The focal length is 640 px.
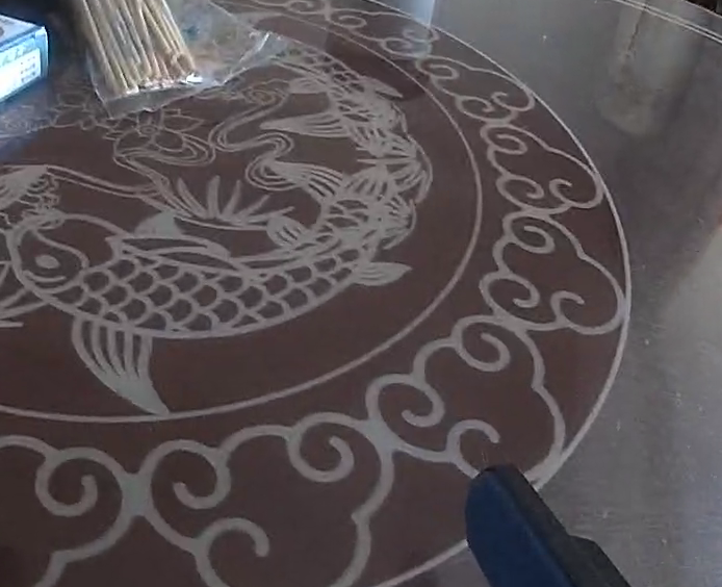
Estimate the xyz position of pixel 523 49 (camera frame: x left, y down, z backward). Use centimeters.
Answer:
(-9.1, -12.5, -31.4)

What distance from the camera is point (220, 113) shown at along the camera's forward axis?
226mm

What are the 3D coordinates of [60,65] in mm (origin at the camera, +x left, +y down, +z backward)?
(122, -98, -235)

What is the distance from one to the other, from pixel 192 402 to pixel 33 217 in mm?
83

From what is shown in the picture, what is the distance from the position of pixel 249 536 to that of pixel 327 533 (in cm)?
1.7

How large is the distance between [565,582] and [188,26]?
0.258 m

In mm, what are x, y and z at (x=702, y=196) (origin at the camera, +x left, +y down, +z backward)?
(-155, -41, -255)

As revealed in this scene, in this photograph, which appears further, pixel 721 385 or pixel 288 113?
pixel 288 113

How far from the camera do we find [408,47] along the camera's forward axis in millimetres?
289

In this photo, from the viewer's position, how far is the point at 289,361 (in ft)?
0.525

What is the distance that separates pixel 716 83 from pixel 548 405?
307 mm

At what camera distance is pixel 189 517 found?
0.420 feet

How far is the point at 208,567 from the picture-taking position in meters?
0.122

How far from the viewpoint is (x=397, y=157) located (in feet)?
0.740

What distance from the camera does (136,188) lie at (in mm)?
192

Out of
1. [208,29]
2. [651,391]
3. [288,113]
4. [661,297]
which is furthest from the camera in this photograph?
[208,29]

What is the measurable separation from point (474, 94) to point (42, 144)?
17.9 centimetres

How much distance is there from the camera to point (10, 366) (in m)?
0.141

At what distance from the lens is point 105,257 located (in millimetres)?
171

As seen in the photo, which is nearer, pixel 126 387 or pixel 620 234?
pixel 126 387

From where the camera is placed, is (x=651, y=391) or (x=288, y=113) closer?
(x=651, y=391)

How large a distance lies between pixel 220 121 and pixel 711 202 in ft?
0.694

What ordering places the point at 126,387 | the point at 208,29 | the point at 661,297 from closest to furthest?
the point at 126,387 → the point at 661,297 → the point at 208,29
